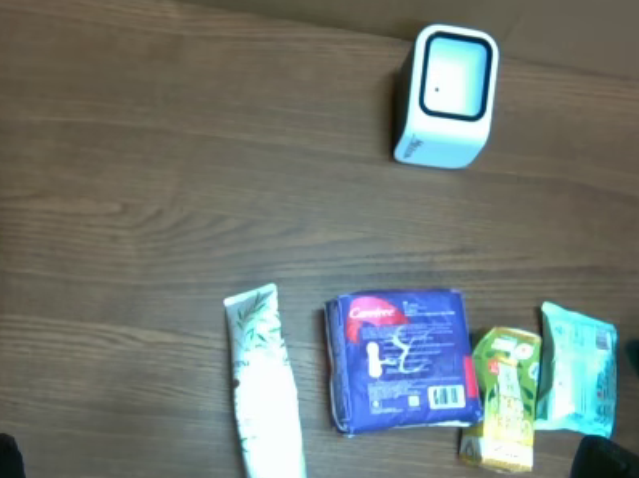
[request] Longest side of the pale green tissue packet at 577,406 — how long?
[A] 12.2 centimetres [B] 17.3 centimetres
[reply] A
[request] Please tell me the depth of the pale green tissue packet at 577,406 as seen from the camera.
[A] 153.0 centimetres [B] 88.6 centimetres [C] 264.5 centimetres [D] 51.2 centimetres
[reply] D
